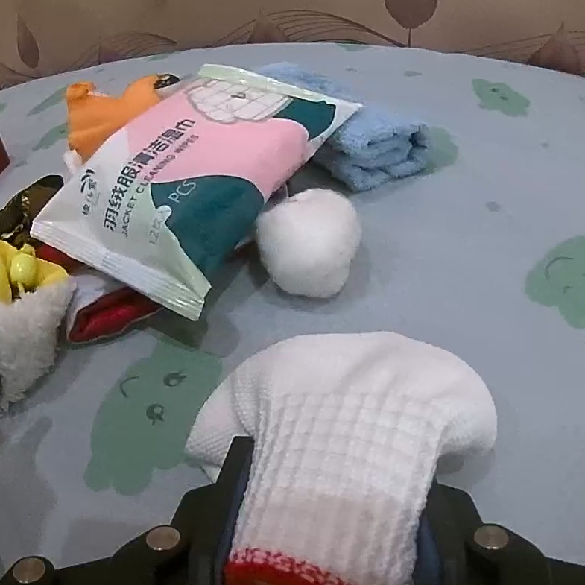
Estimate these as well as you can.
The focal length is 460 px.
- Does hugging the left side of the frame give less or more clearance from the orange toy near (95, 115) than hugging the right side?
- Less.
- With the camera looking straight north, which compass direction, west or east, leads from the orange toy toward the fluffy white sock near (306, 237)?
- East.
